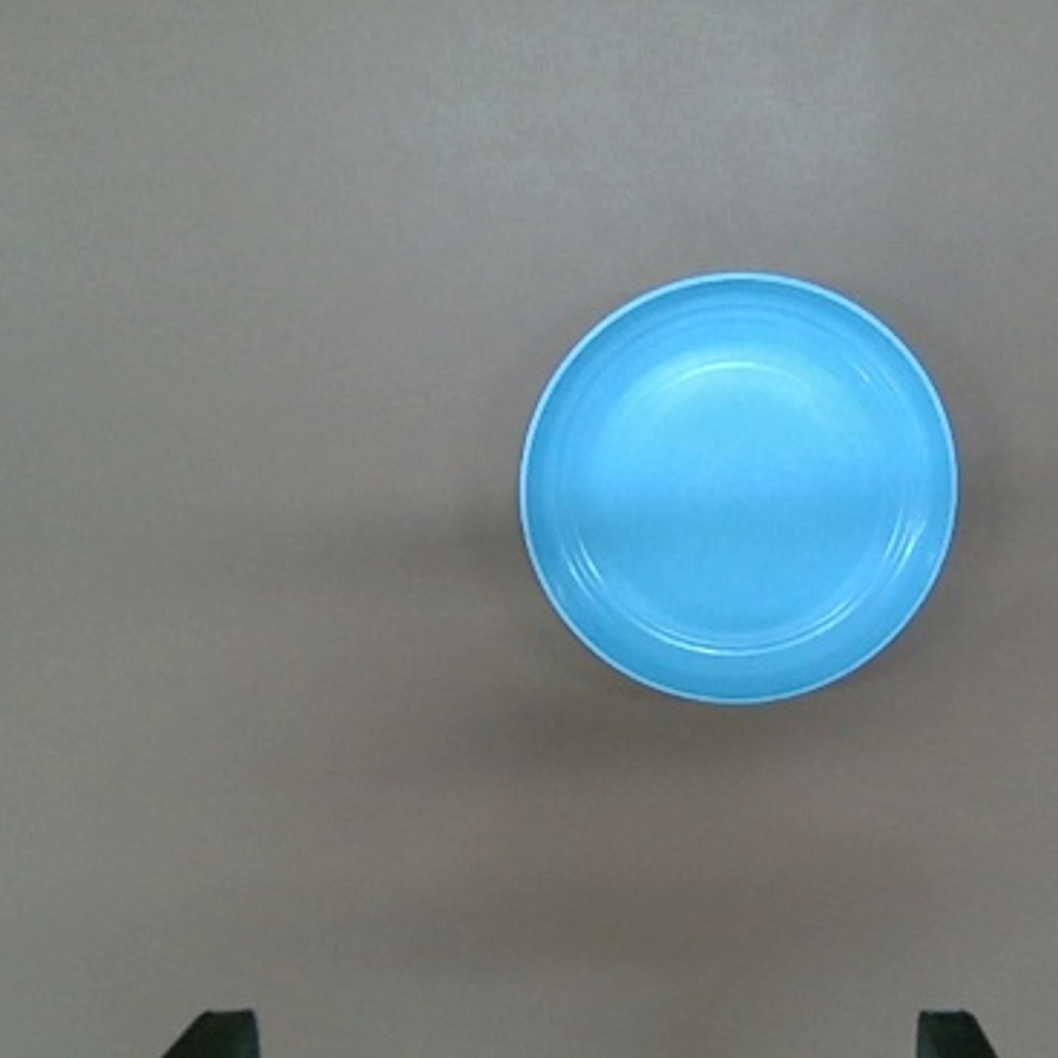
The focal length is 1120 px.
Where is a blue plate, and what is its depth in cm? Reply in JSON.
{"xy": [740, 478], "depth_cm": 51.9}
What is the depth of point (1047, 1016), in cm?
60.5
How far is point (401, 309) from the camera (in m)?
0.503
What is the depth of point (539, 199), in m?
0.490
